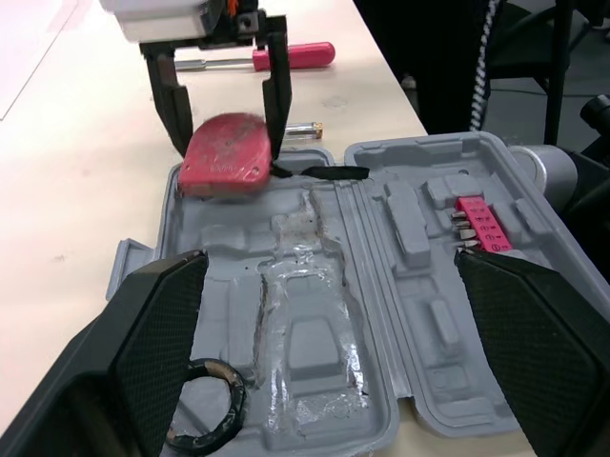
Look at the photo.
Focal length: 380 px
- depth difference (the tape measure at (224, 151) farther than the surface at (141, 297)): 175 mm.
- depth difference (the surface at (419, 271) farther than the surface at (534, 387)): 150 mm.
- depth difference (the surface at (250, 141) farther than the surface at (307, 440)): 72 mm.
